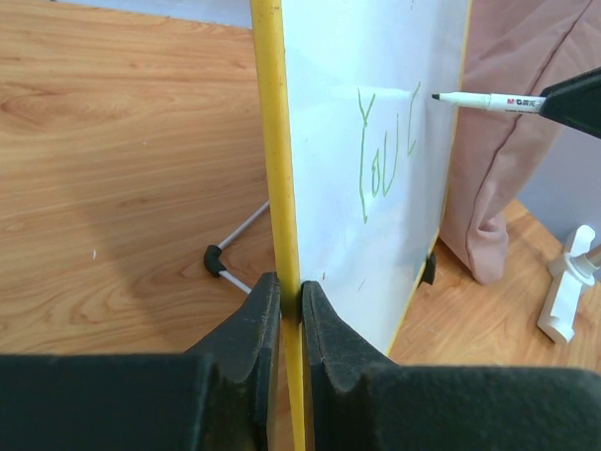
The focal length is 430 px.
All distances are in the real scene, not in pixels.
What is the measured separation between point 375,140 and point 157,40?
15.14 inches

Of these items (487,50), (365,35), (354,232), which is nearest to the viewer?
(365,35)

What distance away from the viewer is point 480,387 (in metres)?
0.033

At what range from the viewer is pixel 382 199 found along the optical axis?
21.7 cm

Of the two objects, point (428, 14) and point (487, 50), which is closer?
point (428, 14)

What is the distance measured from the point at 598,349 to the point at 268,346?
596 millimetres

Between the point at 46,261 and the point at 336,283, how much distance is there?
18.5cm

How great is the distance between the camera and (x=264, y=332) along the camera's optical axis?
0.093 metres

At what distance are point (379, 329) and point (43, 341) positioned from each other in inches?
7.48

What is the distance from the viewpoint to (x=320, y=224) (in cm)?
14.7

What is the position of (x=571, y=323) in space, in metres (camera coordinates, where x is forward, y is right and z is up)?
(0.490, 0.312, -0.113)

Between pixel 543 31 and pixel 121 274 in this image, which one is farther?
pixel 543 31

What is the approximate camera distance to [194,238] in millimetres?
320

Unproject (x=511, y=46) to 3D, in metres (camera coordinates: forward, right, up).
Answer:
(0.423, 0.207, 0.176)

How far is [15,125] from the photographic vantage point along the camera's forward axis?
30.3 centimetres

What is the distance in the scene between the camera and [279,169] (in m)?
0.117

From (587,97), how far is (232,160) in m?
0.279

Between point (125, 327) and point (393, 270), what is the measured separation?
168 millimetres

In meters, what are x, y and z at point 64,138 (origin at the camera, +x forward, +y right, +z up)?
(0.318, -0.178, 0.066)

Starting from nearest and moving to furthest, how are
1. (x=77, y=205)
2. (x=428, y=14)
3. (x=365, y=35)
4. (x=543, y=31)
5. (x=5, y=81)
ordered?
1. (x=365, y=35)
2. (x=428, y=14)
3. (x=77, y=205)
4. (x=5, y=81)
5. (x=543, y=31)

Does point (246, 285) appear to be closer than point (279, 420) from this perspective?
No

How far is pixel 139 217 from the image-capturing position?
12.05 inches

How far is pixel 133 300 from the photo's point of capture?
263 millimetres
